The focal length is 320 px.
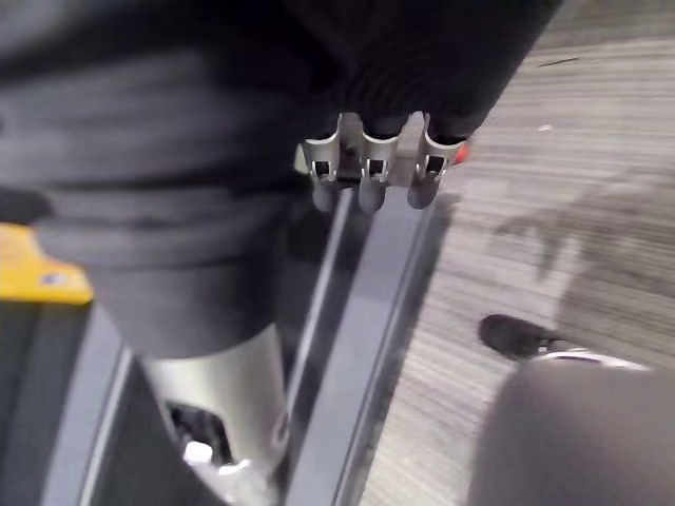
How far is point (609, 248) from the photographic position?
49.0cm

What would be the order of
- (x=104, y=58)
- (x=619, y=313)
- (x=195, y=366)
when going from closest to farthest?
(x=104, y=58) < (x=195, y=366) < (x=619, y=313)

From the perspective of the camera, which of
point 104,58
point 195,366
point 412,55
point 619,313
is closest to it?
point 104,58

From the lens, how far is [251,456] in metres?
0.113

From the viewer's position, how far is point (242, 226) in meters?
0.067

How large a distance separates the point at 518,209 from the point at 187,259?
624 mm

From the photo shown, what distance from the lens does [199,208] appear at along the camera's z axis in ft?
0.200

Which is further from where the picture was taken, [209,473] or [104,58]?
[209,473]

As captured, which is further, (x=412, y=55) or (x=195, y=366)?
(x=195, y=366)

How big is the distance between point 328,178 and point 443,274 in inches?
20.45

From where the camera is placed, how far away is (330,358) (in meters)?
0.629

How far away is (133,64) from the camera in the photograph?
43mm

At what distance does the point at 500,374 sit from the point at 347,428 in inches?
11.25

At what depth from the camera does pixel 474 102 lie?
0.259 feet

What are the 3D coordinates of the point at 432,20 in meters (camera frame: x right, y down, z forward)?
(0.018, -0.043, 0.055)

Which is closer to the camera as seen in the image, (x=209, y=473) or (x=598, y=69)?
(x=209, y=473)

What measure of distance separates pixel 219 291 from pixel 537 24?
0.085 metres

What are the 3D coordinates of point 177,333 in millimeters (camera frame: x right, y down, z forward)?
(-38, 17, 80)

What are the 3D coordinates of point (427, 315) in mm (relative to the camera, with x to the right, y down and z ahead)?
(194, 99, 625)

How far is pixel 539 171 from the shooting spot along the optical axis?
553mm

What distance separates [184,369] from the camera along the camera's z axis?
8.5 cm

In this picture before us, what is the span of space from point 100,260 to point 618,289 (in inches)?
25.08
